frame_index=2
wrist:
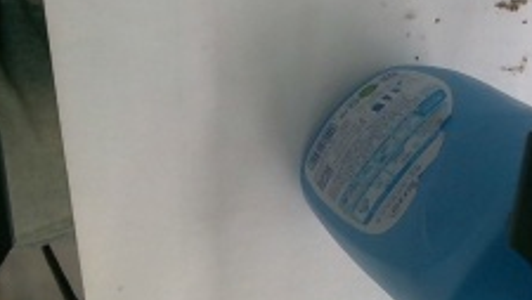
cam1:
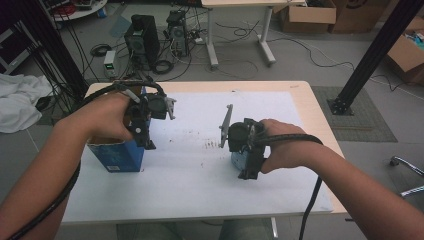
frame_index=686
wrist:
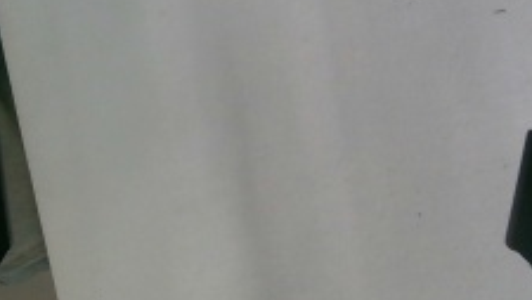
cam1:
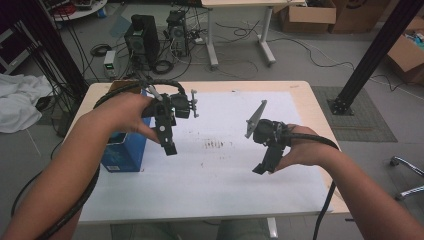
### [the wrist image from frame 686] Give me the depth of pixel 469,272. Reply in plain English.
The distance from the camera to pixel 469,272 comes out to 24.3 cm.

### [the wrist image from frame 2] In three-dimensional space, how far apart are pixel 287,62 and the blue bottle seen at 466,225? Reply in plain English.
Straight-line distance, pixel 287,62 to the blue bottle seen at 466,225: 14.2 cm.

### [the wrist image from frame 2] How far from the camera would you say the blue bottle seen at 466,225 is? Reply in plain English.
Looking through the camera, the blue bottle seen at 466,225 is about 14.6 cm away.

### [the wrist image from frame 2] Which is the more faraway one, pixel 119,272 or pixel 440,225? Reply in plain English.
Measured from the camera, the farther of pixel 119,272 and pixel 440,225 is pixel 119,272.

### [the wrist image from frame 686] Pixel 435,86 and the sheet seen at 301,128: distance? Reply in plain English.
The distance separating pixel 435,86 and the sheet seen at 301,128 is roughly 6.3 cm.

